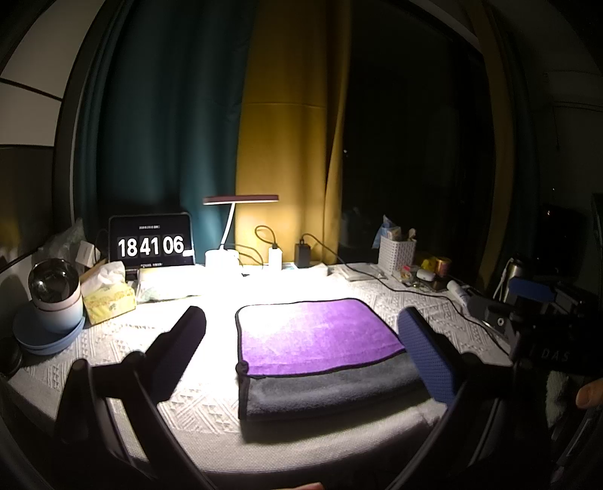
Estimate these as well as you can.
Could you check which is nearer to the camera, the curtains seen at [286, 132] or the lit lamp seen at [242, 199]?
That's the lit lamp.
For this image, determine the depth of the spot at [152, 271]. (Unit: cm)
Close to 48.3cm.
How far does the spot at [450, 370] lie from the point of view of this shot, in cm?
Close to 5.9cm.
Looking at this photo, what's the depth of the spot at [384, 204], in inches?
The spot at [384, 204] sits about 30.8in away.
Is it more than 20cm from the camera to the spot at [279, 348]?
Yes
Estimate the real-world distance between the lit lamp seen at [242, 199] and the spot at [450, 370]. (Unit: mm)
About 421mm apart.
